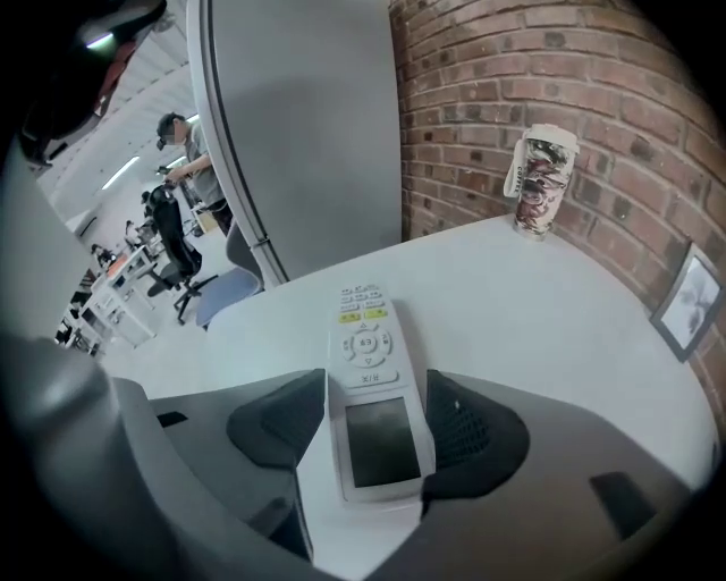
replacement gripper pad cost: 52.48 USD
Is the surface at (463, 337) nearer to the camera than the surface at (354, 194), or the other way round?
the surface at (463, 337)
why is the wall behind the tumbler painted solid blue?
It isn't blue, it's a reddish-brown brick wall.
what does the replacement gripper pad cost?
52.48 USD
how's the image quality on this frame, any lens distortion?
It's evenly lit and fairly clear, with strong fisheye distortion and dark corners.
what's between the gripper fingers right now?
a white remote control
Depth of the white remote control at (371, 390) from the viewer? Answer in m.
0.09 m
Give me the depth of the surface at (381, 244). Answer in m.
0.66 m
